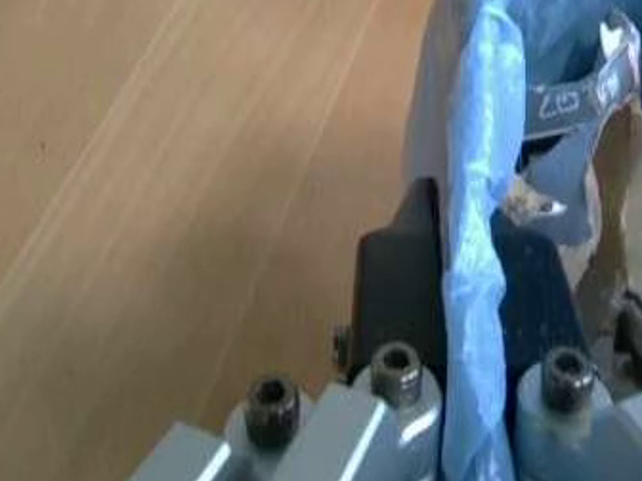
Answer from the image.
For pixel (60,321) versus pixel (153,52), closer to the camera is pixel (60,321).
The estimated depth of pixel (289,167) from the camera is 47.3 cm.
Measured from the camera, pixel (222,84) is 49.0 cm away.
The distance between the camera and pixel (90,54) comes out to 48.5 cm.
The scene depth at pixel (67,12) is 49.5 cm.
Pixel (167,58) has a depth from the camera of 49.3 cm.
Pixel (222,84) and pixel (153,52) sit about 5.6 cm from each other.
